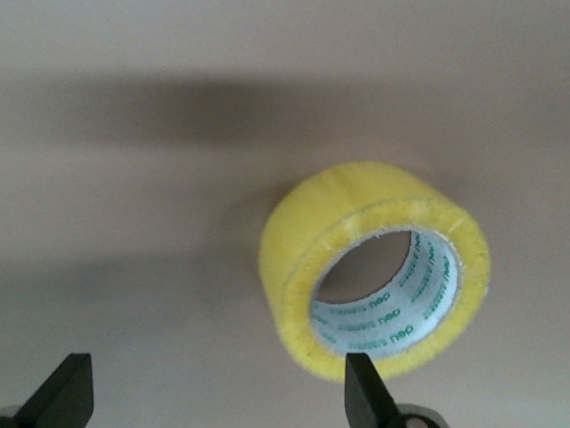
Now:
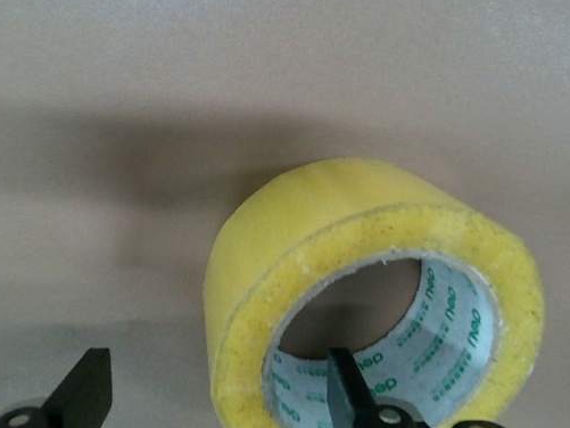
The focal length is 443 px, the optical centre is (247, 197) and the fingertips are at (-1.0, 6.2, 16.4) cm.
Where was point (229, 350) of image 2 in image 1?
[286, 302]
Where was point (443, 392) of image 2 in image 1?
[430, 313]
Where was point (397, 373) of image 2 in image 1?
[400, 305]
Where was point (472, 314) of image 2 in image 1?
[444, 259]
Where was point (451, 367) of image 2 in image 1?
[434, 296]
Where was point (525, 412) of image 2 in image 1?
[486, 318]
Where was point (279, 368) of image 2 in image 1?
[317, 311]
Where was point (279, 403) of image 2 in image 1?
[320, 333]
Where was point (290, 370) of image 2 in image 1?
[325, 312]
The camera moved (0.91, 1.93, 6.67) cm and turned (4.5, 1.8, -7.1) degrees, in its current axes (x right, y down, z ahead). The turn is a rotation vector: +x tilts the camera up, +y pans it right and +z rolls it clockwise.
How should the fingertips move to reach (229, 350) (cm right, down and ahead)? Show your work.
In image 1: (286, 302)
Lens distortion: small
Corrected for the turn = (286, 302) rotated by (-4.5, -1.8, 7.1) degrees = (257, 342)
Shift in x = 257 - 229 = 28 px
Pixels from centre = 257 - 247 = 10 px
Depth = (focal length * move right - pixels from centre * move ahead) / shift = (443 * 0.91 - 10 * 6.67) / 28 = (403.13 - 66.7) / 28 = 336.43 / 28 = 12.0 cm
Right of the camera = (x - centre x) * depth / focal length = (229 - 247) * 12.0 / 443 = -0.5 cm
Down from the camera = (y - centre y) * depth / focal length = (350 - 197) * 12.0 / 443 = 4.1 cm
Offset = (right, down, depth) - fingertips = (-0.5, 4.1, 12.0) - (-1.0, 6.2, 16.4) = (0.5, -2.1, -4.4) cm
Between the fingers? no
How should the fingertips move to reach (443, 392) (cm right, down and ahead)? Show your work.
In image 1: (430, 313)
Lens distortion: small
Corrected for the turn = (430, 313) rotated by (-4.5, -1.8, 7.1) degrees = (400, 371)
Shift in x = 400 - 443 = -43 px
Pixels from centre = 400 - 247 = 153 px
Depth = (focal length * move right - pixels from centre * move ahead) / shift = (443 * 0.91 - 153 * 6.67) / (-43) = (403.13 - 1020.51) / (-43) = -617.38 / (-43) = 14.4 cm
Right of the camera = (x - centre x) * depth / focal length = (443 - 247) * 14.4 / 443 = 6.4 cm
Down from the camera = (y - centre y) * depth / focal length = (392 - 197) * 14.4 / 443 = 6.3 cm
Offset = (right, down, depth) - fingertips = (6.4, 6.3, 14.4) - (-1.0, 6.2, 16.4) = (7.4, 0.1, -2.0) cm
Between the fingers? no
